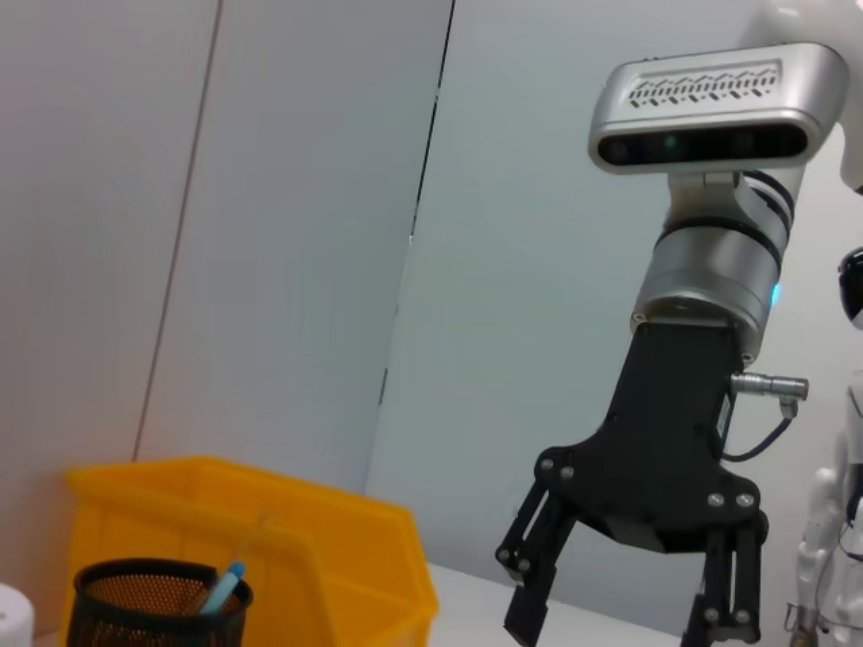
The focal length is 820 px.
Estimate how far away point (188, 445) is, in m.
0.668
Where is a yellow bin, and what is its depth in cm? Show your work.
Position in the image: (337, 573)
Edges: (75, 513), (437, 605)
Apparent size = √((437 - 75)² + (605 - 513)²) = 374 px
Real size ≈ 24.7 cm
Distance from the camera = focal length · real size / apparent size = 820 · 24.7 / 374 = 54.2 cm
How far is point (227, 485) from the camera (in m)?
0.636
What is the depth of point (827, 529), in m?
2.136
